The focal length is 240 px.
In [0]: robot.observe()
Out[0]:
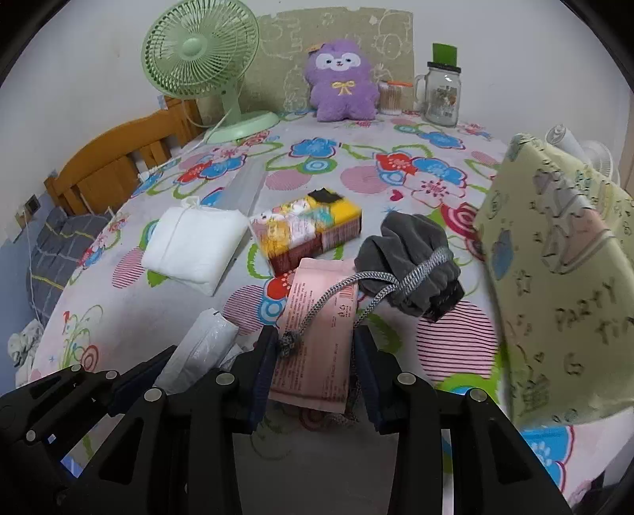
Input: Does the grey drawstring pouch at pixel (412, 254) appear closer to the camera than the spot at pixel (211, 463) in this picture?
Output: no
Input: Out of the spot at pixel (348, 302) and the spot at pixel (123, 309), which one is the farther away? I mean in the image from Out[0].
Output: spot at pixel (123, 309)
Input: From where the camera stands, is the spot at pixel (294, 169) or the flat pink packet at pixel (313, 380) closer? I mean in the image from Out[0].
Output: flat pink packet at pixel (313, 380)
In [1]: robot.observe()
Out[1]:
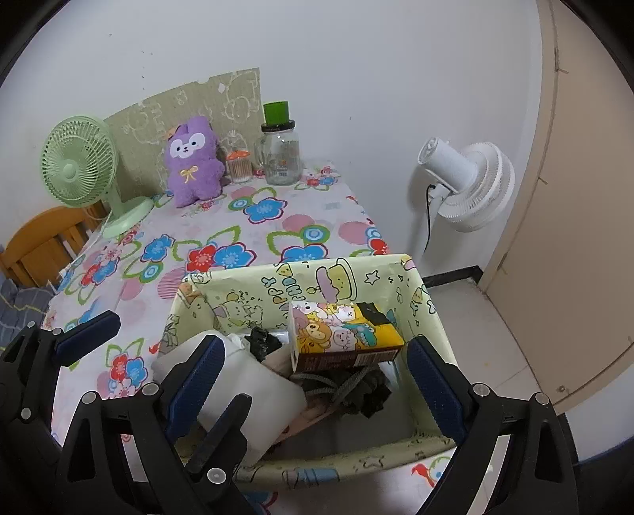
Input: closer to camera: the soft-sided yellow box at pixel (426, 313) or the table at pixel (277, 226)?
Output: soft-sided yellow box
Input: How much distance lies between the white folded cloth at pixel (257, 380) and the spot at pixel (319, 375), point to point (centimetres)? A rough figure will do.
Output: 4
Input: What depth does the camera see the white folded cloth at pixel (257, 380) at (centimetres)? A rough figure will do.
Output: 14
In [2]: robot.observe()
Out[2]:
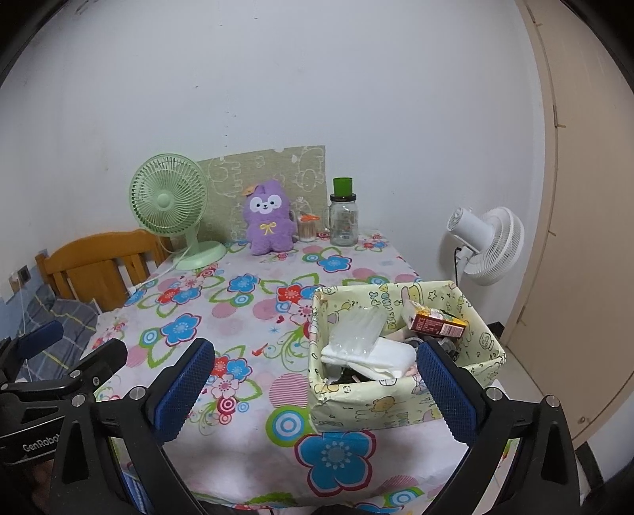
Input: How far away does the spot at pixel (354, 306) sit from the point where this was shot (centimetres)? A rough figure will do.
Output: 32
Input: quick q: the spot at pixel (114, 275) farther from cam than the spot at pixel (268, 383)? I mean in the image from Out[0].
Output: yes
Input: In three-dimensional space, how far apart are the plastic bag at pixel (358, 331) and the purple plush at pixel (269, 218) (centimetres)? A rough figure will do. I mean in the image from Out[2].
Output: 49
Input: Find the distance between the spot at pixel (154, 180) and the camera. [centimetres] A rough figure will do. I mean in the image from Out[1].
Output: 56
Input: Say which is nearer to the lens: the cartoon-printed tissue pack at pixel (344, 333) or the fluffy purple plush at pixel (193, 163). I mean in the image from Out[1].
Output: cartoon-printed tissue pack
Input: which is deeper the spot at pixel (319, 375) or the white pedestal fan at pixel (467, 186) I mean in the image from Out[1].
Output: white pedestal fan at pixel (467, 186)
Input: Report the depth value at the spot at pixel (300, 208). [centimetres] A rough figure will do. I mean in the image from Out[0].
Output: 18
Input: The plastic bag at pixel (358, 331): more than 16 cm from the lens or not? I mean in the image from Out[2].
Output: yes
